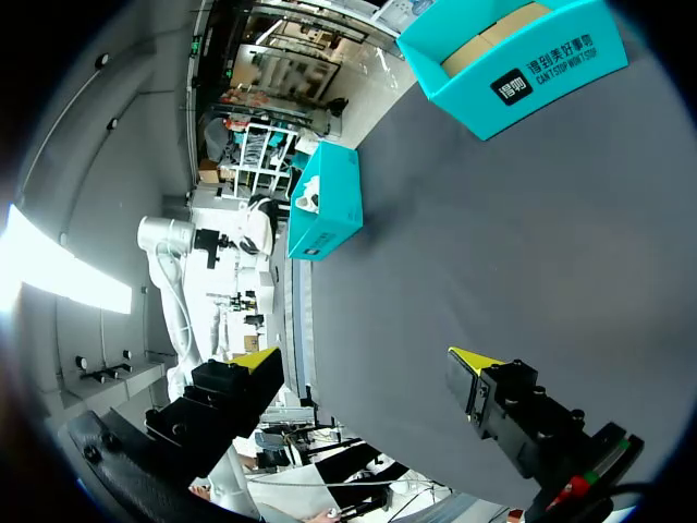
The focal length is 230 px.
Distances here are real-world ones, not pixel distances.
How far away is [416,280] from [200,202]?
557.5cm

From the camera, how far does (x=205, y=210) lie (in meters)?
4.193

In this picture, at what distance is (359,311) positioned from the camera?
64.4 cm

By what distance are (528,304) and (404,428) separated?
39.4 centimetres

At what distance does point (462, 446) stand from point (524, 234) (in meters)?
0.378

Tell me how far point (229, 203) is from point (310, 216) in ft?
15.368

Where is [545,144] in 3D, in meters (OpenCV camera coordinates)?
(0.262, -0.181, 0.220)

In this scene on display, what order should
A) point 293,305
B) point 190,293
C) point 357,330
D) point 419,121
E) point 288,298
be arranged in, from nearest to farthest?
1. point 419,121
2. point 357,330
3. point 293,305
4. point 288,298
5. point 190,293

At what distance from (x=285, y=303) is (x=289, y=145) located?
301.9 cm

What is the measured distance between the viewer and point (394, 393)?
18.87 inches

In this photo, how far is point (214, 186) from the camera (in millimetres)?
4293

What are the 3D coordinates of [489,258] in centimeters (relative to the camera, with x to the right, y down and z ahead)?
(19.0, -1.4, 31.6)

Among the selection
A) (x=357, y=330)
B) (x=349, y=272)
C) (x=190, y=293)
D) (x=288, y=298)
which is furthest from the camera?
(x=190, y=293)

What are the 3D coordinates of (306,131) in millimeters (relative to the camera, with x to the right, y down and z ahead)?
(-889, -2052, 2915)

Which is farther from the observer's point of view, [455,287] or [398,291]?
[398,291]

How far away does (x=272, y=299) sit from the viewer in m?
2.058

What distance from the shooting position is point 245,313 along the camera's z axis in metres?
3.985

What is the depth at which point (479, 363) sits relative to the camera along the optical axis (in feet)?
0.262

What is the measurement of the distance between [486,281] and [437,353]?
0.539ft

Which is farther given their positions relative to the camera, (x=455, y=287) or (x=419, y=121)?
(x=419, y=121)

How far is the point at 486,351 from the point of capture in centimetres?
30.4

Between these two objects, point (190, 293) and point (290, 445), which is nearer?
point (290, 445)

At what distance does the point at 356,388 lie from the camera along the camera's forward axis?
63.1 cm
